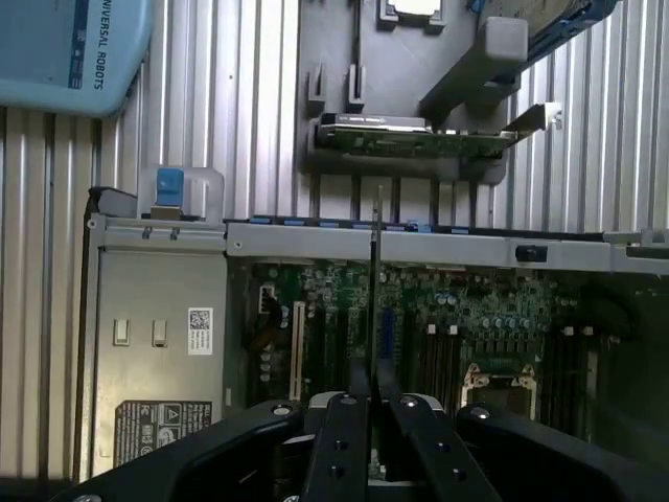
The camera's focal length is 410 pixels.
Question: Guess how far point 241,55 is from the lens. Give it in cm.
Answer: Roughly 38.4 cm.

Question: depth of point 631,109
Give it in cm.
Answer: Roughly 43.1 cm.

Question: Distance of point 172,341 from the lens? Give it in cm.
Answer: Roughly 22.0 cm.

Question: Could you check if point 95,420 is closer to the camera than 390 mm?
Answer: Yes.

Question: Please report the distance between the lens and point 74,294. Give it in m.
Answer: Roughly 0.366 m.

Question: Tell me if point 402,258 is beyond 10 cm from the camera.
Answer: Yes.

